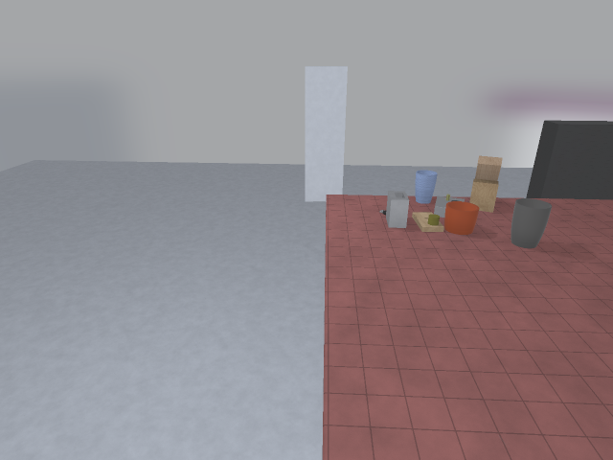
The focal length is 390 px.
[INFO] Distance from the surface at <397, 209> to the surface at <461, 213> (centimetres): 15.1
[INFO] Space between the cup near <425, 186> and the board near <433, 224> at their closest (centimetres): 10.5
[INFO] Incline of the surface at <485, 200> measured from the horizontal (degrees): 90
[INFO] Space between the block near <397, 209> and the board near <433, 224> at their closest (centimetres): 2.8
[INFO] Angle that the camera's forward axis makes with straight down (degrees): 67
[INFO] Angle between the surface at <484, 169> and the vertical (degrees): 36
